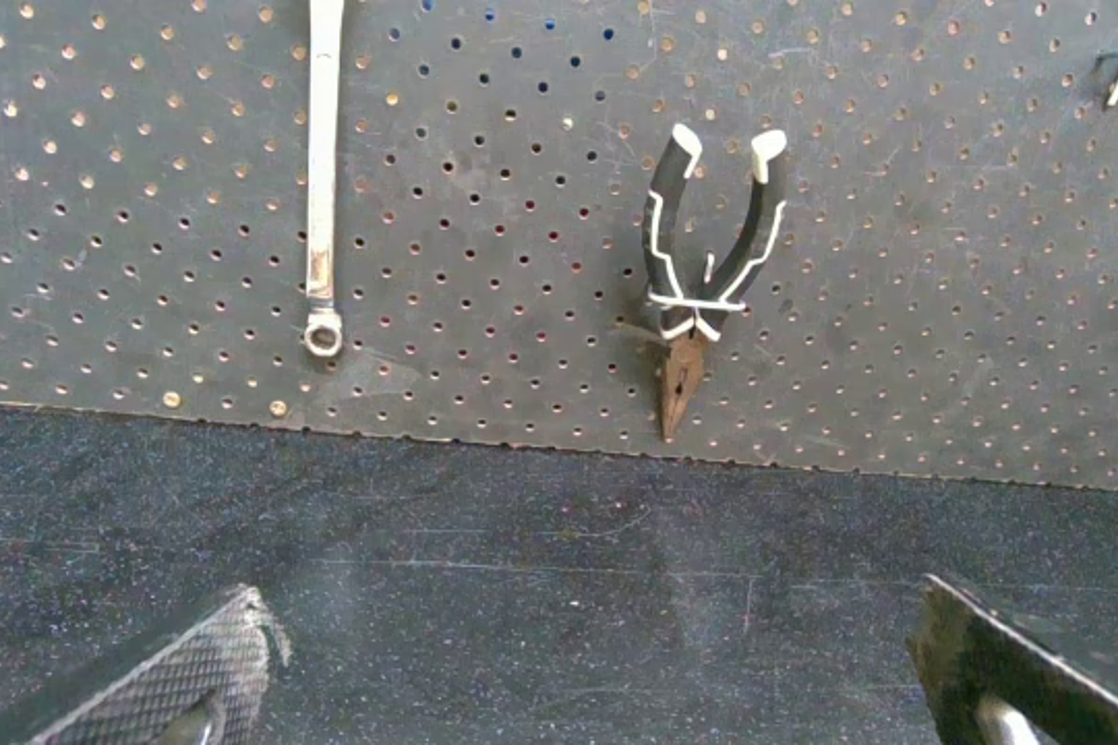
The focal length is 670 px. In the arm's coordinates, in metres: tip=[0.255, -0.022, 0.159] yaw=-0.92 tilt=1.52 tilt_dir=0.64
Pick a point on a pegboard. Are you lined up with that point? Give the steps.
Pegboard: at (990, 330)
Going straight down, the gripper lands: below the picture
Offset right in the picture ≈ 0.228 m
Offset up in the picture ≈ 0.268 m
Picture right, in the arm's axes = (cos(yaw), sin(yaw)) = (cos(-0.92), sin(-0.92)) = (0.606, -0.796)
Picture up, in the arm's axes = (-sin(yaw), cos(yaw)) = (0.796, 0.606)
Move = offset right · picture right + offset up · picture up = 0.228 · (0.606, -0.796) + 0.268 · (0.796, 0.606) = (0.351, -0.019) m
New position = tip + move = (0.255, -0.022) + (0.351, -0.019) = (0.606, -0.041) m
Length of the move = √(0.351² + (-0.019)²) = 0.352 m
Lined up (within 0.02 m)? 0.352 ≥ 0.02, so no
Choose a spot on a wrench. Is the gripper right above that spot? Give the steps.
Wrench: at (324, 338)
Going straight down, the gripper lands: below the picture
Offset right in the picture ≈ -0.121 m
Offset up in the picture ≈ 0.235 m
Picture right, in the arm's axes = (cos(yaw), sin(yaw)) = (cos(-0.92), sin(-0.92)) = (0.606, -0.796)
Picture up, in the arm's axes = (-sin(yaw), cos(yaw)) = (0.796, 0.606)
Move = offset right · picture right + offset up · picture up = -0.121 · (0.606, -0.796) + 0.235 · (0.796, 0.606) = (0.114, 0.239) m
New position = tip + move = (0.255, -0.022) + (0.114, 0.239) = (0.369, 0.217) m
Length of the move = √(0.114² + 0.239²) = 0.265 m
Lined up (within 0.02 m)? 0.265 ≥ 0.02, so no
